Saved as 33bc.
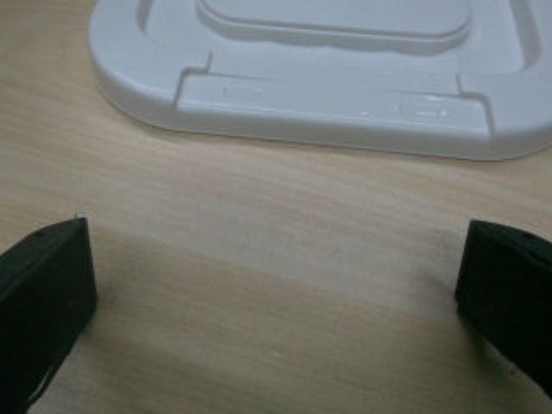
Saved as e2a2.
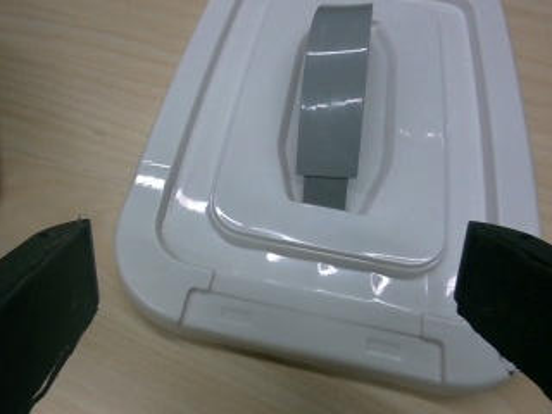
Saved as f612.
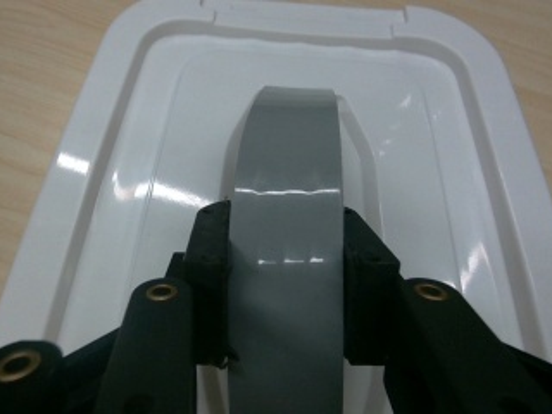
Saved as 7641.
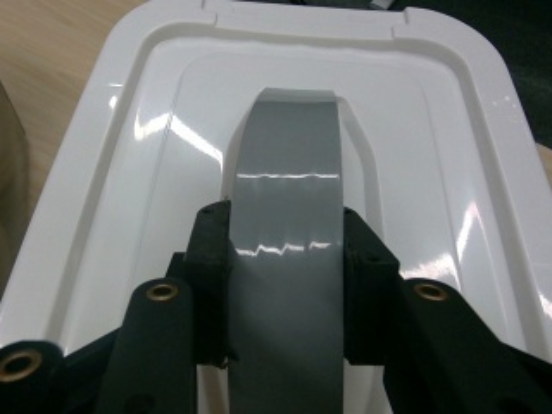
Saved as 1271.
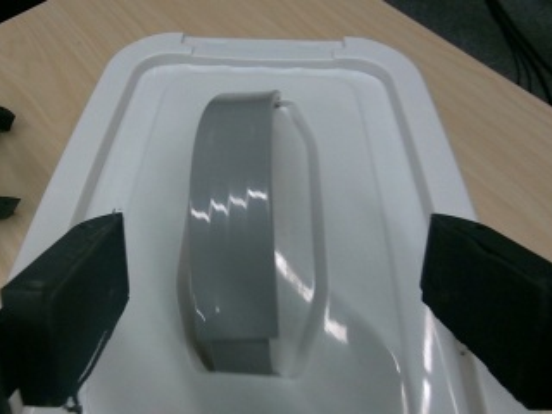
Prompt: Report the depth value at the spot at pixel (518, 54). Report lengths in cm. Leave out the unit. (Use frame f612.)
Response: 19.8

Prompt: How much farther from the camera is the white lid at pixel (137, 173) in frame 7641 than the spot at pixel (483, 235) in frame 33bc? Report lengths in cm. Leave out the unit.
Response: 5.6

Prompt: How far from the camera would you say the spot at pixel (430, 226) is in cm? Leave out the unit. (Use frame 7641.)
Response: 12.8

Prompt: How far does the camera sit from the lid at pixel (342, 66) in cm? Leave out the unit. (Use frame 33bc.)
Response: 13.0

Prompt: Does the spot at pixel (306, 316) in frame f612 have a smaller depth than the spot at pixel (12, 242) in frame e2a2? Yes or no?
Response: yes

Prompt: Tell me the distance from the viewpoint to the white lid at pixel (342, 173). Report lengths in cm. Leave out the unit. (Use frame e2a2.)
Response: 15.1

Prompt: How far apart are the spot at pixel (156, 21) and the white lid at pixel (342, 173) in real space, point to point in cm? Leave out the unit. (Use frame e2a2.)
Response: 16.2

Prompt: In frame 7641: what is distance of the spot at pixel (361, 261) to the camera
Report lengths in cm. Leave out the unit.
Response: 7.7

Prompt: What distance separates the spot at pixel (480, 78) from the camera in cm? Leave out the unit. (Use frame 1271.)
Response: 39.1

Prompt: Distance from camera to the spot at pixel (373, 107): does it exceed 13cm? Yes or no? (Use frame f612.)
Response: yes

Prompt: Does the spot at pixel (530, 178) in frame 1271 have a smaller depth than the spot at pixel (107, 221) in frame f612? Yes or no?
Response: no

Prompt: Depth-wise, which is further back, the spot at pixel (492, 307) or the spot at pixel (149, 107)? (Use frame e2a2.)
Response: spot at pixel (149, 107)

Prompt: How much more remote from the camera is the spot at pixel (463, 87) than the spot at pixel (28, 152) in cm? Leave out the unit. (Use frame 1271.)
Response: 6.1

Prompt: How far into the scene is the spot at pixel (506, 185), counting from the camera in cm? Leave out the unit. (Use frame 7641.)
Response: 12.8

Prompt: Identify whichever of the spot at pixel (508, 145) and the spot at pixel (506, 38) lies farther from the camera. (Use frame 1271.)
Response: spot at pixel (506, 38)

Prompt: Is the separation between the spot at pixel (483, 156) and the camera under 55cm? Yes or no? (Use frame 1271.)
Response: yes

